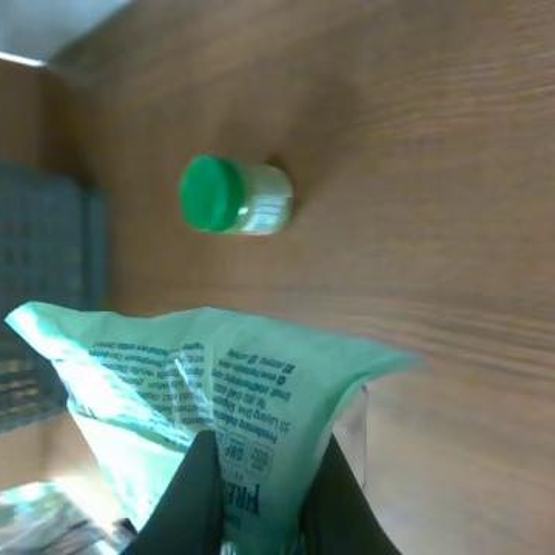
Query: How long is the jar at (235, 195) please?
Result: 10.1 cm
Query: Which sits further from the lens, the green packet or the jar at (235, 195)?
Result: the jar
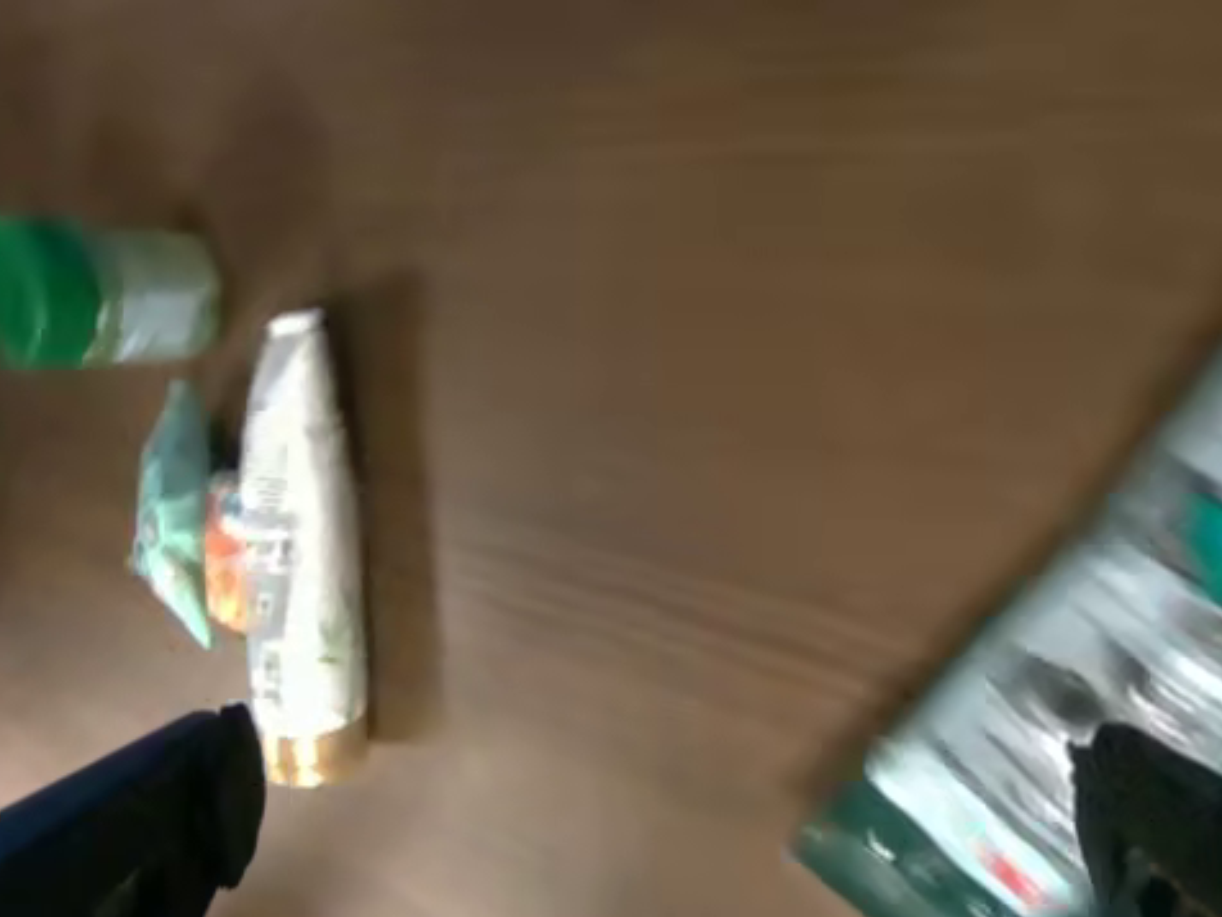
Query: How long is the teal packet at (175, 466) please?
Result: 11.1 cm
